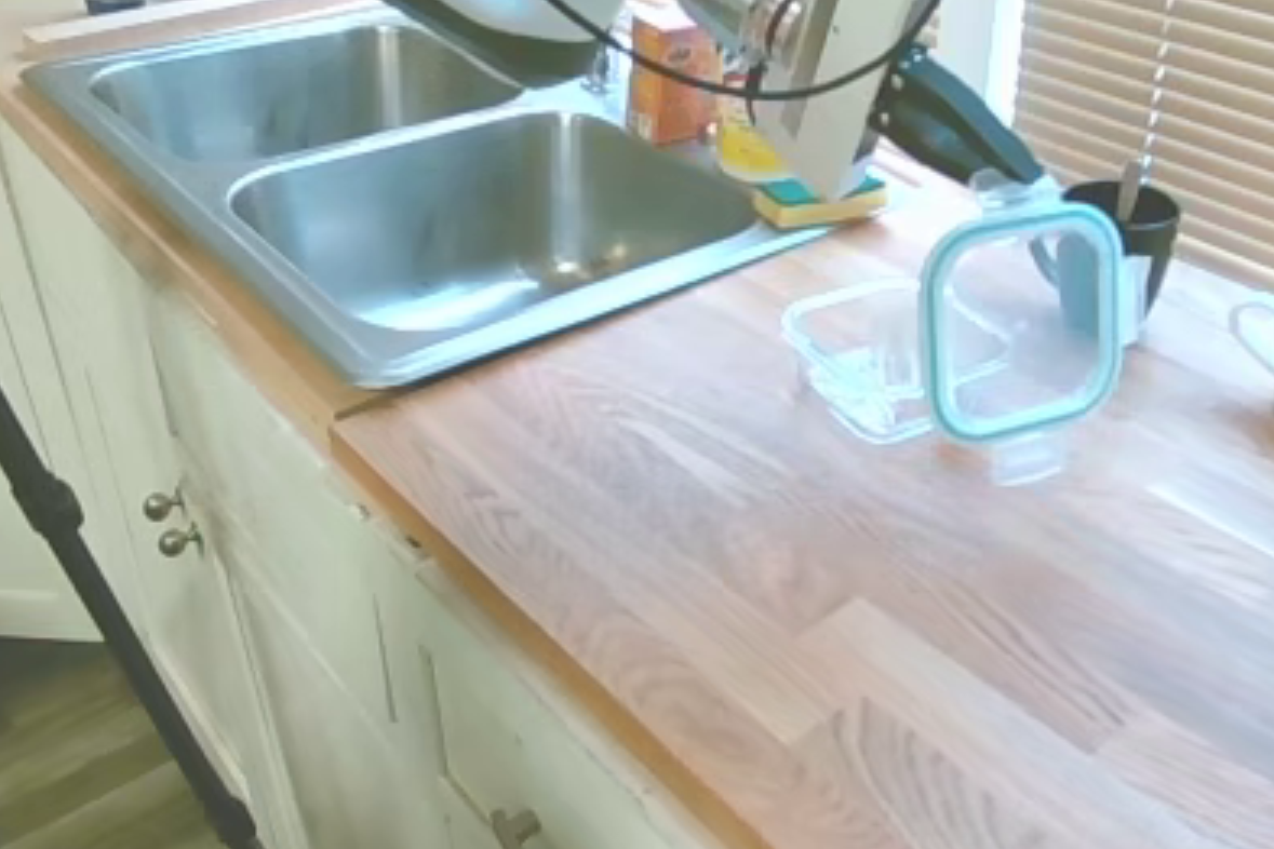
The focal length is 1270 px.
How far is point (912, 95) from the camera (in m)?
0.700
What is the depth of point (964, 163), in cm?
70.0
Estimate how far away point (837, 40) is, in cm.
70.8
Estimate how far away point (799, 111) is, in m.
0.768
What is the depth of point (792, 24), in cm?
71.7
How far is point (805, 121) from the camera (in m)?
0.765
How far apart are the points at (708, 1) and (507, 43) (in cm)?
12.4
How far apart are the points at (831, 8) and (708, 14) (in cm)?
7.6
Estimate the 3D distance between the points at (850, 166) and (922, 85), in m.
0.091
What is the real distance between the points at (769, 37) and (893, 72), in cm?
7.7
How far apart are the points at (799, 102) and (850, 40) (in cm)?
7.1
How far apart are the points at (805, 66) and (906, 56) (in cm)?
7.2
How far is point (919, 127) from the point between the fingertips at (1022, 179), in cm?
6.5
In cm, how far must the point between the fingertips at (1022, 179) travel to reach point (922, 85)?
7.5
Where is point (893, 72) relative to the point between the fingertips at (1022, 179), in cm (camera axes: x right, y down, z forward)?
-6.9, -6.0, 1.0
